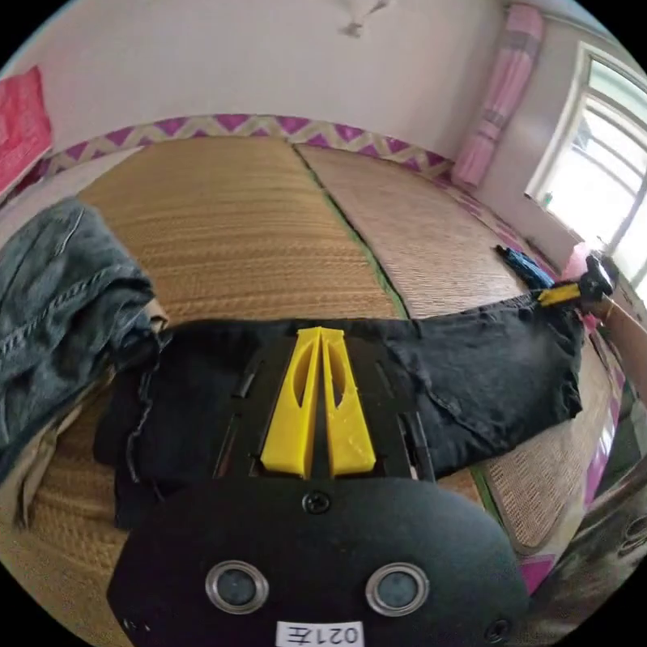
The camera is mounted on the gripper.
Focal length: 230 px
Prompt: Of the surface at (407,187) and the surface at (197,205), which has the smaller depth?
Response: the surface at (197,205)

Prompt: Distance between the surface at (200,223) and the surface at (407,187) please
Response: 152.4 centimetres

Prompt: Which is closer to the camera if you compare the surface at (483,202) and the surface at (486,450)?
Response: the surface at (486,450)

Prompt: How far is the surface at (296,240) from where the picture was taken?
Response: 62.9 centimetres

Prompt: Measure the straight-line distance from the surface at (483,202) to the surface at (296,240).
Response: 282.5 centimetres

Prompt: From this vantage point, how far off is the surface at (457,195)?
Response: 193.2 centimetres

Prompt: How much distance separates the camera from the surface at (200,223)?
Response: 60.8 centimetres

